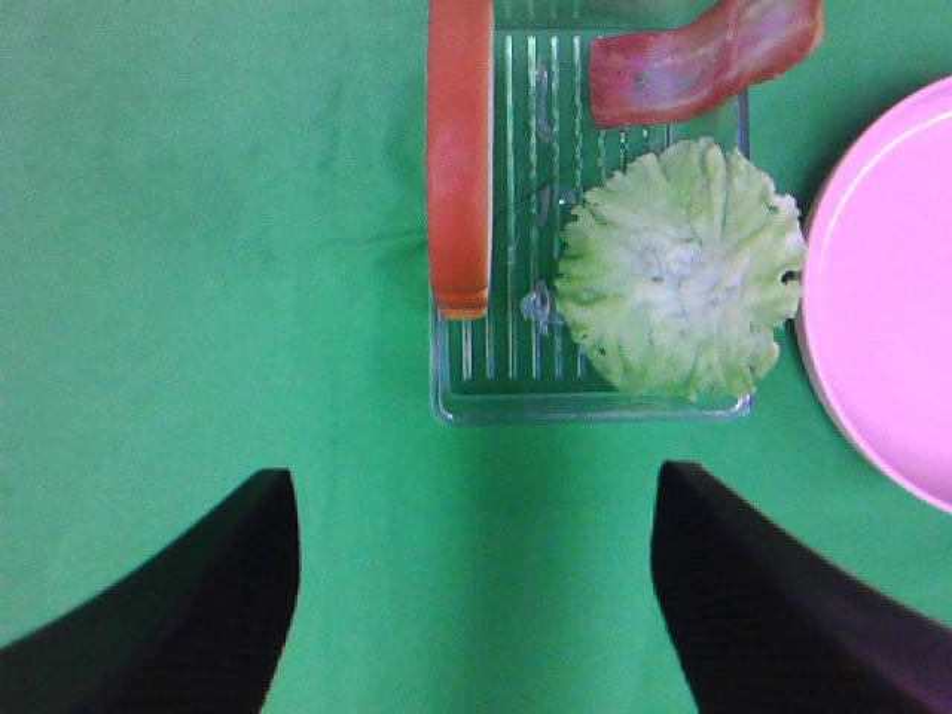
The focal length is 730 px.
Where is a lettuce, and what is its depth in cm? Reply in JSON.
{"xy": [682, 259], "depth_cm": 33.0}
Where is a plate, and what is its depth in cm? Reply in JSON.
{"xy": [873, 320], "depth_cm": 34.6}
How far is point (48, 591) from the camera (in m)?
0.330
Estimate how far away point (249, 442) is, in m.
0.337
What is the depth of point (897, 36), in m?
0.361
